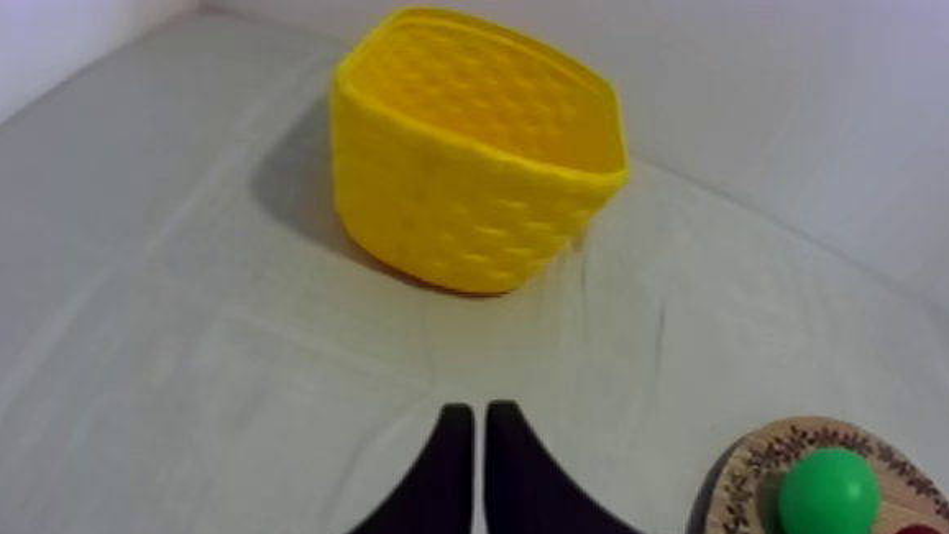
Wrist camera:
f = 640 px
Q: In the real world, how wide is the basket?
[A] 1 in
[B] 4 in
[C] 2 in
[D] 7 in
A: [D] 7 in
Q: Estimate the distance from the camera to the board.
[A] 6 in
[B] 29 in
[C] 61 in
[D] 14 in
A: [D] 14 in
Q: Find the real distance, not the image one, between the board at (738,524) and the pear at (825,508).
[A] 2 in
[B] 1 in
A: [A] 2 in
